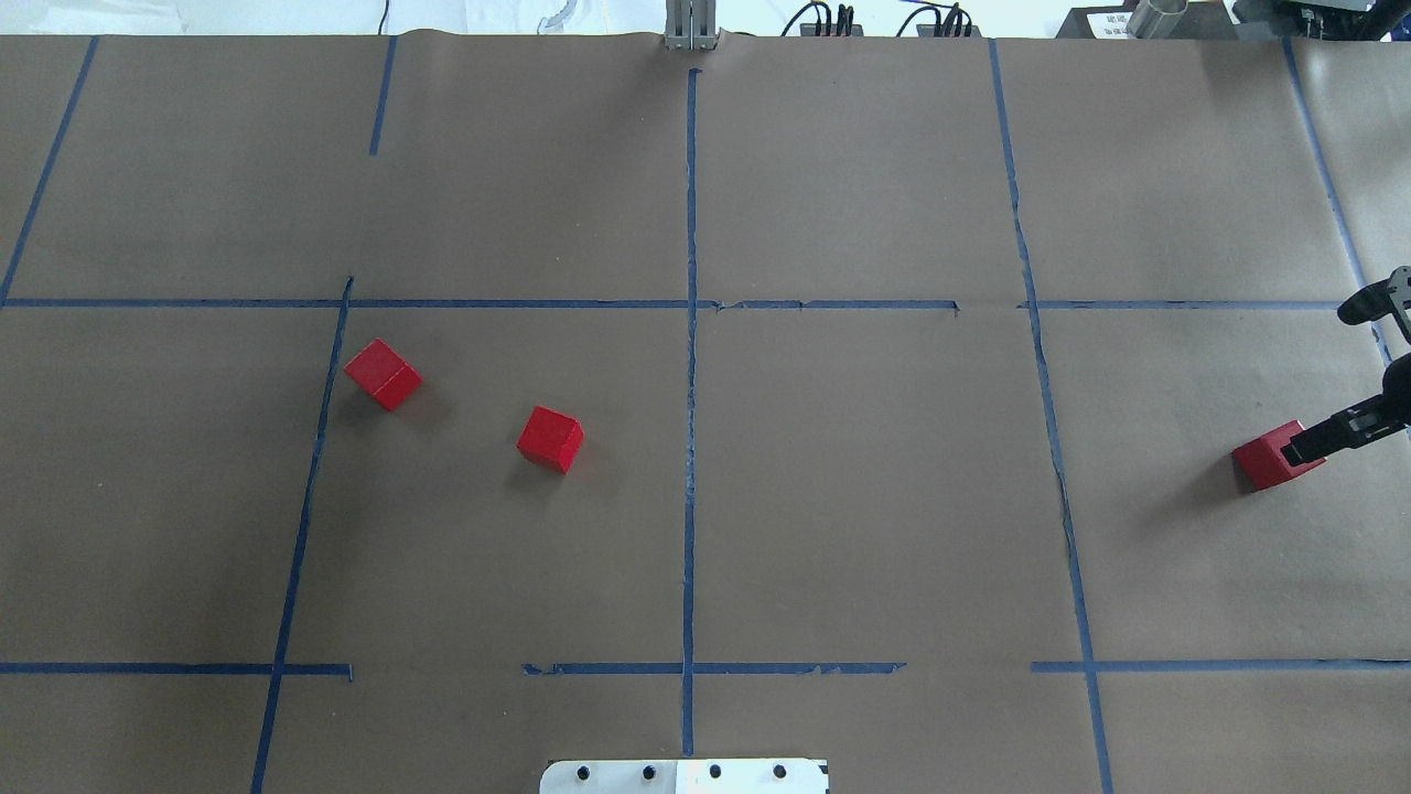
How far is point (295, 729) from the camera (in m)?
0.733
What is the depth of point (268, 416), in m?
0.848
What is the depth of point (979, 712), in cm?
74.2
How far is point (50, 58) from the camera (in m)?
1.020
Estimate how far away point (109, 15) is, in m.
1.164
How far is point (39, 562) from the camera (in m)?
0.786
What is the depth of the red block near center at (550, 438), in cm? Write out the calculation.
Opposite edges: (524, 425), (577, 451)
Real size ~ 6.2 cm
Apparent size = sqrt((577 - 524)**2 + (451 - 425)**2) = 59 px
Focal length ~ 770 px
Distance = focal length * real size / apparent size = 770 * 6.2 / 59 = 80.9 cm
